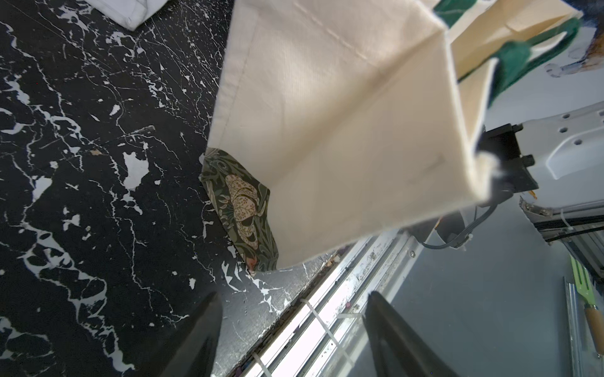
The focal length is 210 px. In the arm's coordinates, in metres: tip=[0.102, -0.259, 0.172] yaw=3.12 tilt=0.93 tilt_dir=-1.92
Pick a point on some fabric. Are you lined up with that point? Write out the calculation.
Fabric: pixel (131, 13)
Where the gripper would land if it went straight down: (236, 287)
Offset right in the image: about -0.170 m
Offset up in the image: about 0.310 m
Image right, in the arm's axes = (cos(yaw), sin(yaw)) = (cos(3.12), sin(3.12)) = (-1.000, 0.022)
Image up, in the arm's axes = (-sin(yaw), cos(yaw)) = (-0.022, -1.000)
Move = offset right * image right + offset up * image up = -0.170 * (-1.000, 0.022) + 0.310 * (-0.022, -1.000) = (0.163, -0.314) m
Target = tip + move = (0.102, -0.259) + (0.163, -0.314) = (0.265, -0.573) m
Distance to move = sqrt(0.163^2 + (-0.314)^2) = 0.354 m
Lined up (within 0.02 m)? 0.354 >= 0.02, so no
